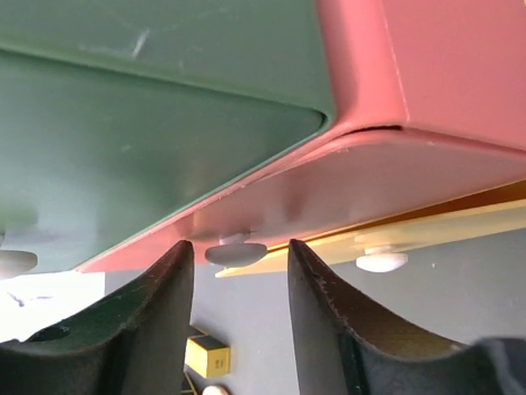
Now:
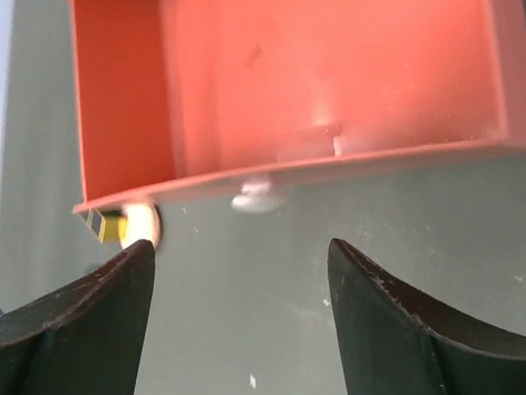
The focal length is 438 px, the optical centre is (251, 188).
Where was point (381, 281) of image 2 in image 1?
on the gripper
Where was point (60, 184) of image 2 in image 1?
hidden
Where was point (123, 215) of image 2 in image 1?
out of view
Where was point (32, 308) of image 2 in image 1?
on the gripper
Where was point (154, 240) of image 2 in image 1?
out of view
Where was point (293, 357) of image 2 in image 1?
out of view
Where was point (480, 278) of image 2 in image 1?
out of view
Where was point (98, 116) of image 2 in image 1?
out of view
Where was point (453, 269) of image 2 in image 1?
out of view
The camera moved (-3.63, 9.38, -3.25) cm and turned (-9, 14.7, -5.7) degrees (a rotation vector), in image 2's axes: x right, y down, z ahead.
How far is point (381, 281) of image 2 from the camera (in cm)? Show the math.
In image 1: it moves with the camera, so can't triangulate
Estimated depth: about 10.4 cm
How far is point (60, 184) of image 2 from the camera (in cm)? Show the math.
In image 1: hidden, so can't triangulate
Estimated depth: about 52.4 cm
